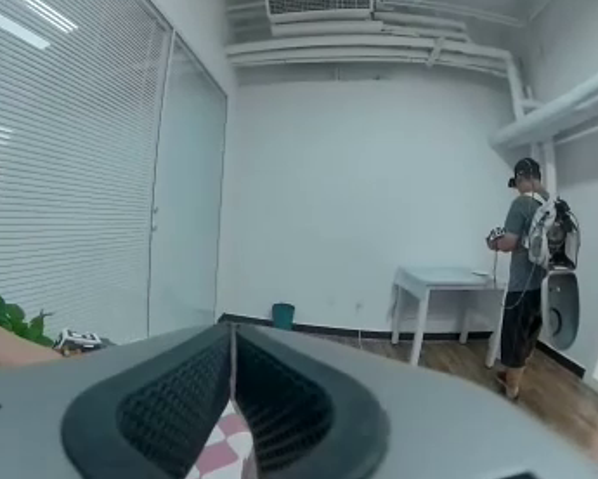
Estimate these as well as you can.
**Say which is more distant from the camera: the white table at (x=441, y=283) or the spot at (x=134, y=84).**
white table at (x=441, y=283)

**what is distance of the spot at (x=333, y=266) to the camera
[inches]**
101.7

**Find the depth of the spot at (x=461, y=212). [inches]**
98.0

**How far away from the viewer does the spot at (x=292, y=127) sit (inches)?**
97.7

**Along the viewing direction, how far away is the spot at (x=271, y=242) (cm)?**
257.6

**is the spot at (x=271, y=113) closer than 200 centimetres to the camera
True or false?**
false

